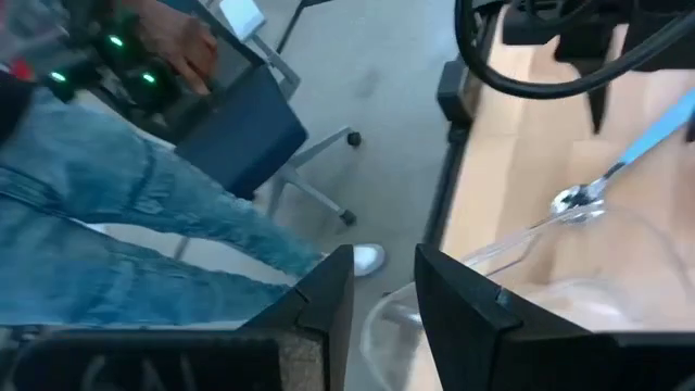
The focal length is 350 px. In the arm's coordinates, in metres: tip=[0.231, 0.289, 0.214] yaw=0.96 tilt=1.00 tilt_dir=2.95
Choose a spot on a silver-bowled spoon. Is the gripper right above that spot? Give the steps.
Silver-bowled spoon: at (582, 194)
Where the gripper would land: (512, 339)
Gap right in the image ~ 0.078 m
Gap up in the image ~ 0.103 m
Image right, in the arm's axes = (cos(yaw), sin(yaw)) = (cos(0.96), sin(0.96)) = (0.574, 0.819)
Image up, in the arm's axes = (-sin(yaw), cos(yaw)) = (-0.819, 0.574)
Move = gap right * image right + gap up * image up = 0.078 * (0.574, 0.819) + 0.103 * (-0.819, 0.574) = (-0.040, 0.123) m
Target = tip + move = (0.231, 0.289) + (-0.040, 0.123) = (0.191, 0.412) m
Distance to move = sqrt((-0.040)**2 + 0.123**2) = 0.129 m
Lined up (within 0.02 m)? 0.129 >= 0.02, so no
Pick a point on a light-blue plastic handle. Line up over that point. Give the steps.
Light-blue plastic handle: at (679, 113)
Where the gripper would land: (512, 339)
Gap right in the image ~ 0.158 m
Gap up in the image ~ 0.155 m
Image right, in the arm's axes = (cos(yaw), sin(yaw)) = (cos(0.96), sin(0.96)) = (0.574, 0.819)
Image up, in the arm's axes = (-sin(yaw), cos(yaw)) = (-0.819, 0.574)
Move = gap right * image right + gap up * image up = 0.158 * (0.574, 0.819) + 0.155 * (-0.819, 0.574) = (-0.036, 0.218) m
Target = tip + move = (0.231, 0.289) + (-0.036, 0.218) = (0.195, 0.507) m
Distance to move = sqrt((-0.036)**2 + 0.218**2) = 0.221 m
Lined up to begin with (within 0.02 m)? 0.221 >= 0.02, so no
